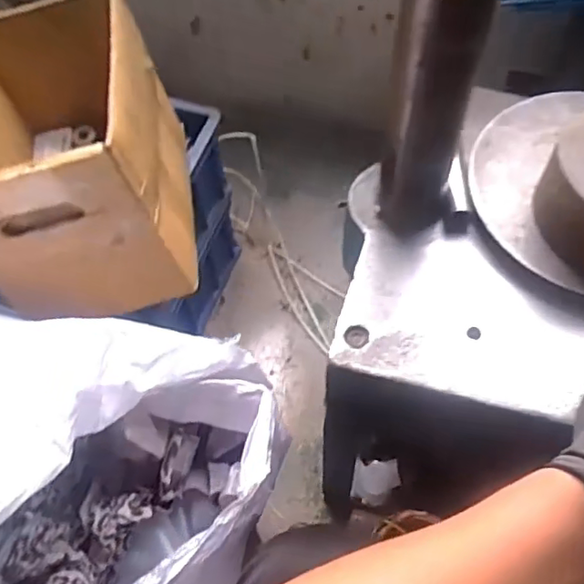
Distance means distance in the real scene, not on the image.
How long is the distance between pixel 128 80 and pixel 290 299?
493mm

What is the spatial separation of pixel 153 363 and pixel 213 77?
85.0 cm

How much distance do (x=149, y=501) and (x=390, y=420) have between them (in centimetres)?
37.3

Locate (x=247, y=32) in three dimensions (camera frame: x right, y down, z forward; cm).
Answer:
(-7.6, -47.3, 117.7)

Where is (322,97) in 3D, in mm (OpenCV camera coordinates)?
(63, -371, 1199)

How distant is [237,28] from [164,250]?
2.304 ft

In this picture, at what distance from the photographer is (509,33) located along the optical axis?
96.0cm

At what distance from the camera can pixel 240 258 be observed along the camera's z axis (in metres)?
1.090

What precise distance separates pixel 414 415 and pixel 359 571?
53.9 cm

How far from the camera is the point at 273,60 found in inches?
47.07

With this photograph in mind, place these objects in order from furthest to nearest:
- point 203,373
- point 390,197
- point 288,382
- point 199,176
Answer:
point 288,382, point 199,176, point 203,373, point 390,197

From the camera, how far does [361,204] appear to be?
0.587 m

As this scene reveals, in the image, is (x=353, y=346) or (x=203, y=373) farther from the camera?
(x=203, y=373)

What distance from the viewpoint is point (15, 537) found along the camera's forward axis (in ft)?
1.703

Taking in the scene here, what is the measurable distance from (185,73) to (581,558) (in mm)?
1188

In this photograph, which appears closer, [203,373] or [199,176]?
[203,373]

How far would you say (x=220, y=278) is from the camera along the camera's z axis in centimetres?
104.4

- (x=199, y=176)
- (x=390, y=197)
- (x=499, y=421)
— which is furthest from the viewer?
(x=199, y=176)

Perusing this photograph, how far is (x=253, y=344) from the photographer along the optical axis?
38.92 inches

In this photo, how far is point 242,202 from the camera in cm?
116.6

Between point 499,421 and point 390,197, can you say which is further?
point 499,421

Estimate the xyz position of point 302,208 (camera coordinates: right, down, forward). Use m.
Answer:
(0.022, -0.152, 1.139)

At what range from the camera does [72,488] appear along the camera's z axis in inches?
23.79
